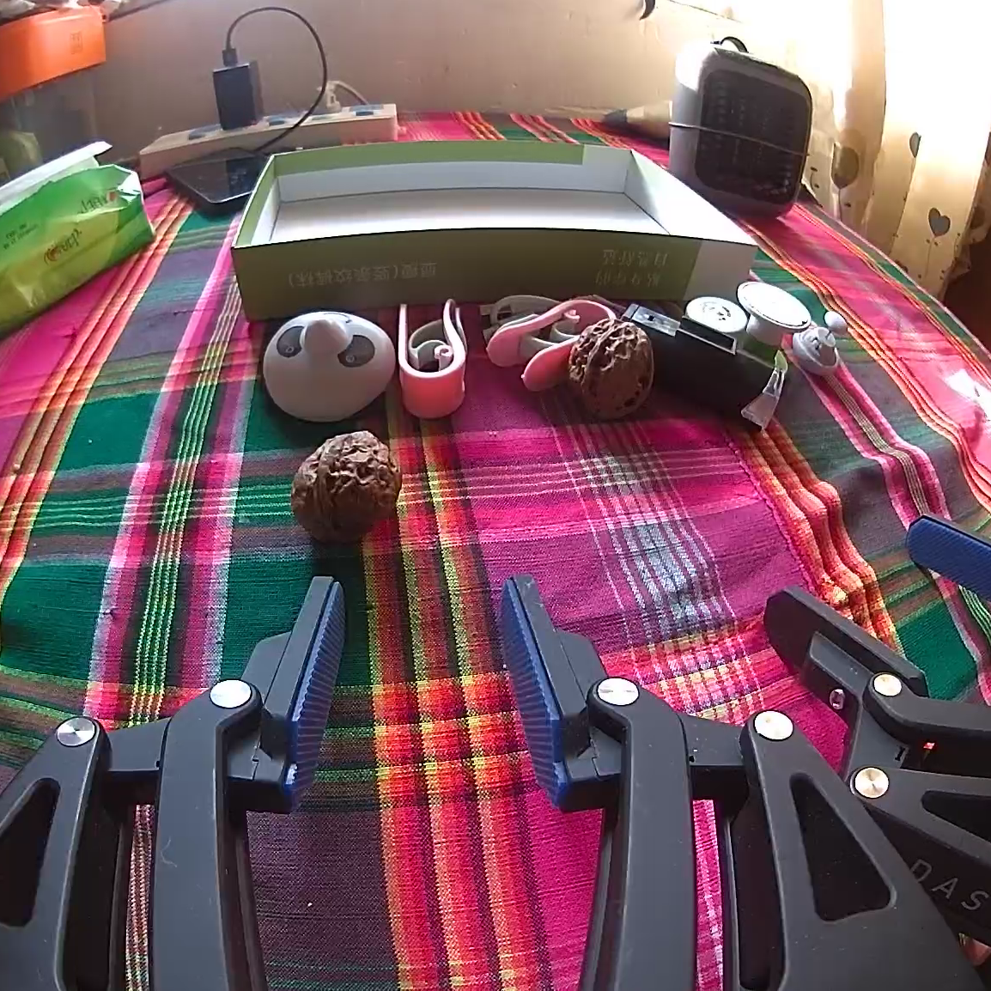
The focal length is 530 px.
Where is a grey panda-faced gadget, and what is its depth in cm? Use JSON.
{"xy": [327, 361], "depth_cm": 16.6}
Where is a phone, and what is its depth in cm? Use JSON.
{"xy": [215, 177], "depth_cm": 33.9}
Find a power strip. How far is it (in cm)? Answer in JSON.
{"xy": [267, 133], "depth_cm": 40.7}
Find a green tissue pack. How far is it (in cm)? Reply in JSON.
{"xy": [44, 253], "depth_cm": 22.5}
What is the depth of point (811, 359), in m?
0.185
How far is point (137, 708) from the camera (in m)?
0.106
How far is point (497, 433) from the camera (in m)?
0.167
